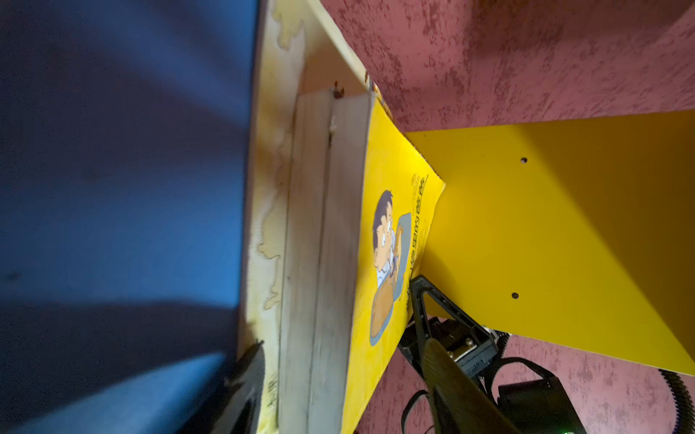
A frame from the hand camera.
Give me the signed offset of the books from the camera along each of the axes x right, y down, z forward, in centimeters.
2.3, -2.1, 11.9
